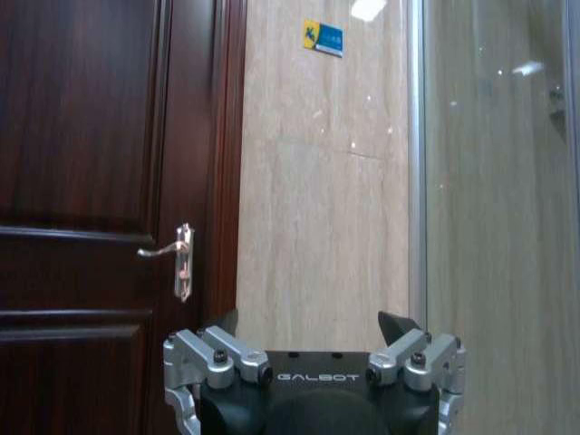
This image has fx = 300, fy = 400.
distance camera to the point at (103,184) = 0.689m
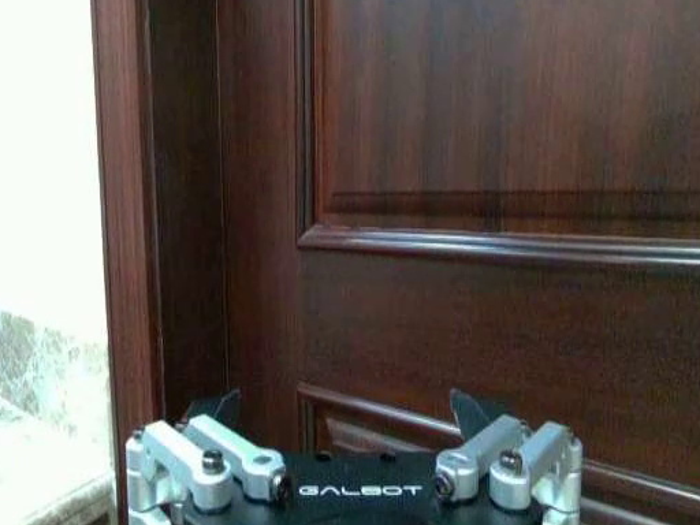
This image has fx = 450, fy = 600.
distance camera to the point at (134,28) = 0.433m
